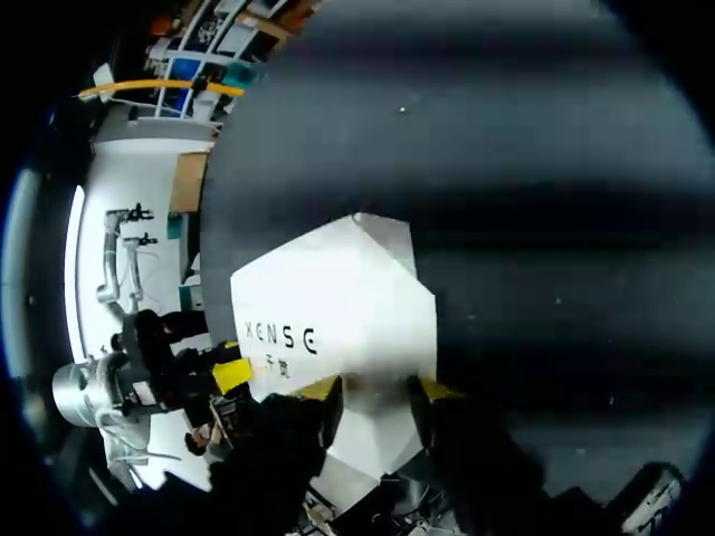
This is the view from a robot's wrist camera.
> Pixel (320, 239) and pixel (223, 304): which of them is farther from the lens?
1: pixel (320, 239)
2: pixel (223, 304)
2
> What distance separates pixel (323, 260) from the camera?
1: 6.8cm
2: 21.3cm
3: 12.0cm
3
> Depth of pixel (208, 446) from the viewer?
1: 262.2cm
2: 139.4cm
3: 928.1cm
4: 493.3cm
2
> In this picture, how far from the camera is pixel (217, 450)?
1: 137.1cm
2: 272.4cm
1
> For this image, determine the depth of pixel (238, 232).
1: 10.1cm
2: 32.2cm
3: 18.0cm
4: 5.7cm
2
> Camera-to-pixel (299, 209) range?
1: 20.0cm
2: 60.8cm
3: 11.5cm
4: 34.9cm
1
